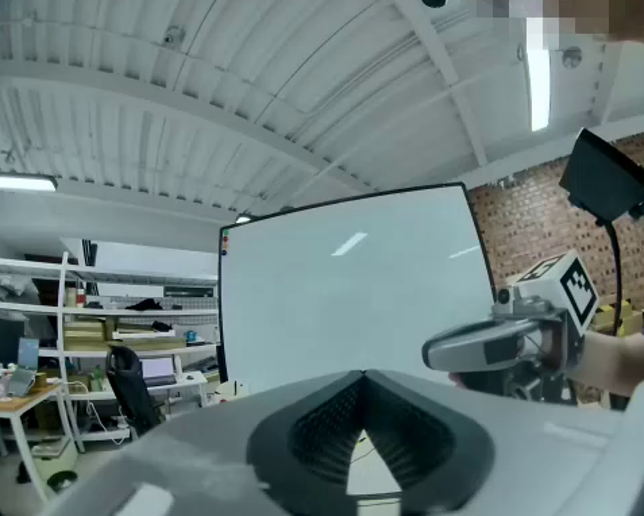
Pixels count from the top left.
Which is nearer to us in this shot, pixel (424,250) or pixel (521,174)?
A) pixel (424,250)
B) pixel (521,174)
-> A) pixel (424,250)
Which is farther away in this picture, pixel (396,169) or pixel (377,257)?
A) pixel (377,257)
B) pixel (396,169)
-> B) pixel (396,169)
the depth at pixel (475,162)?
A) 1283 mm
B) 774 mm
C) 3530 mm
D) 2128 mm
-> D) 2128 mm
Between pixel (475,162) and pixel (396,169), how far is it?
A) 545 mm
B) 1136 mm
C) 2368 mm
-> B) 1136 mm
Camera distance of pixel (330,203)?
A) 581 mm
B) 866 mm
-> B) 866 mm
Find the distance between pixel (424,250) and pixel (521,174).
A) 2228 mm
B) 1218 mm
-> A) 2228 mm
